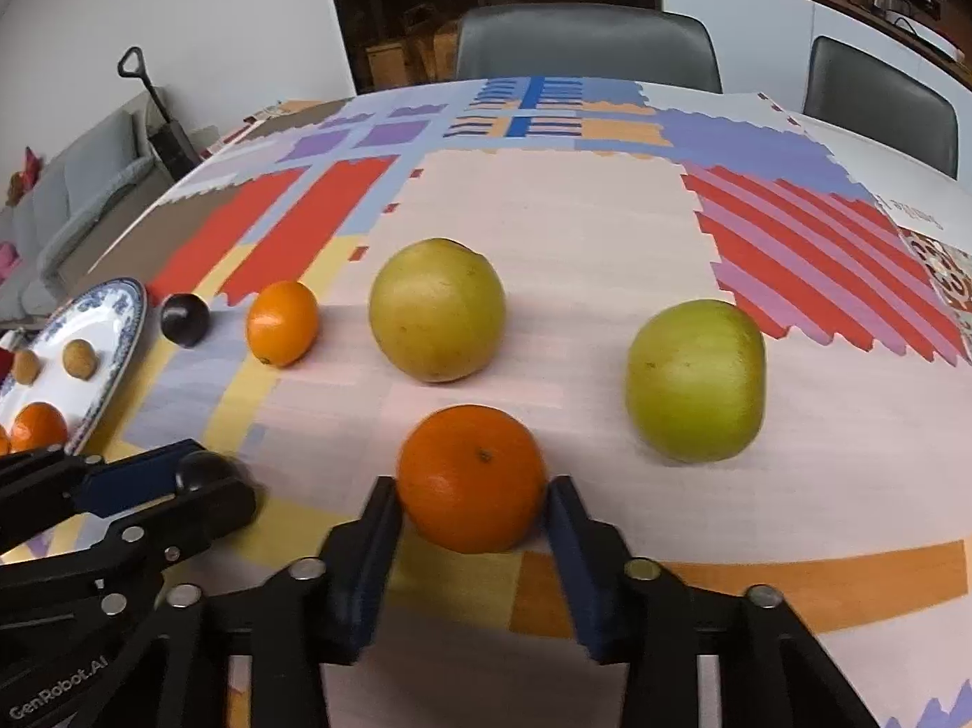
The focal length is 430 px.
Looking at the large orange at [468, 466], how wide is it?
around 39 mm
Let me know the depth of the large orange at [468, 466].
around 102 mm
